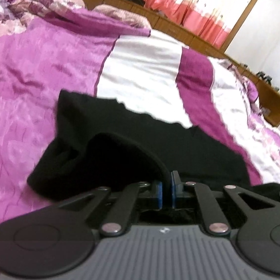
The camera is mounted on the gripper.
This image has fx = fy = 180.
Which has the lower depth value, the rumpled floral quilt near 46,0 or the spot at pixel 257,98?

The rumpled floral quilt near 46,0 is nearer.

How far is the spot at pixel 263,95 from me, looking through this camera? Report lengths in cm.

That's 215.4 cm.

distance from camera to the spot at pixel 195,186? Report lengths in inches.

Around 3.8 in.

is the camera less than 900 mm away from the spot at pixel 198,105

yep

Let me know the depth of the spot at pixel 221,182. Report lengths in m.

About 0.349 m from the camera.

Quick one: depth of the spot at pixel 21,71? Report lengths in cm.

The depth is 33.4 cm.

